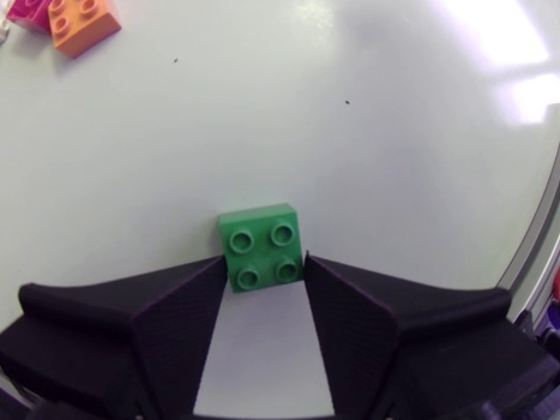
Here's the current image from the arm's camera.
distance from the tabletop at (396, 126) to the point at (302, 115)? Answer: The distance separating the tabletop at (396, 126) and the point at (302, 115) is roughly 5.2 cm.
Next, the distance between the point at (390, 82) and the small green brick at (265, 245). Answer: A straight line from the point at (390, 82) to the small green brick at (265, 245) would be 10.4 cm long.
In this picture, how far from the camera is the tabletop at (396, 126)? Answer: The estimated depth of the tabletop at (396, 126) from the camera is 12.9 cm.
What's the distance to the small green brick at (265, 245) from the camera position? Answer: Along the camera's viewing axis, the small green brick at (265, 245) is 10.7 cm out.
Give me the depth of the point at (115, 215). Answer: Relative to the camera, the point at (115, 215) sits at a depth of 11.3 cm.
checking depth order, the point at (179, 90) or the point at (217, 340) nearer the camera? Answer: The nearer to the camera, of the point at (179, 90) and the point at (217, 340), is the point at (179, 90).
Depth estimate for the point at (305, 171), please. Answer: The z-distance from the camera to the point at (305, 171) is 12.5 cm.
